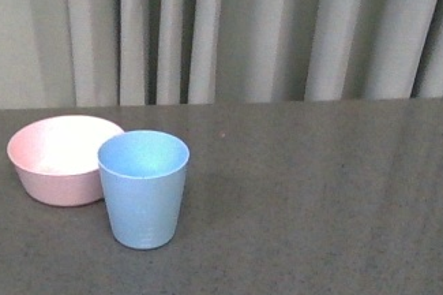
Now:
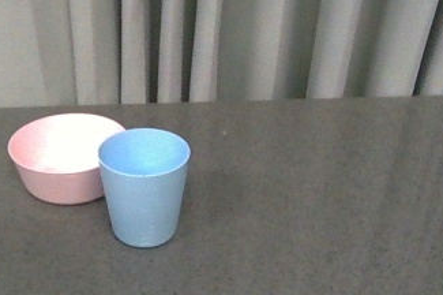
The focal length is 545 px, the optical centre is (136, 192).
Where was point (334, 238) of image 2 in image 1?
[333, 239]
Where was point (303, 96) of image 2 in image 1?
[301, 97]
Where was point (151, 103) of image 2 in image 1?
[150, 105]
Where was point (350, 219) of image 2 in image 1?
[349, 220]
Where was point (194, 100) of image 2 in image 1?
[192, 102]
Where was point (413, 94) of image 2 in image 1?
[411, 96]
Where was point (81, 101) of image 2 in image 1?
[80, 103]
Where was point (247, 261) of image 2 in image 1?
[246, 262]
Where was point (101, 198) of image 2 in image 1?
[100, 200]
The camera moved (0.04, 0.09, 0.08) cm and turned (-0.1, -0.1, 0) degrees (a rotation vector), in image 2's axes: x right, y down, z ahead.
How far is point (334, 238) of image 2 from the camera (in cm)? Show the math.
Match in image 1: (333, 239)
Lens distortion: small
With the camera's turn undone = (333, 239) rotated by (0.1, 0.1, 0) degrees = (334, 238)
Shift in x = 334 - 334 = 0 px, too small to triangulate
Depth ≈ 47.7 cm
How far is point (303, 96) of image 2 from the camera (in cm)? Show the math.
Match in image 1: (301, 97)
Lens distortion: small
With the camera's turn undone = (301, 97) rotated by (0.1, 0.1, 0) degrees = (302, 96)
Shift in x = 302 - 303 = -1 px, too small to triangulate
Depth ≈ 74.5 cm
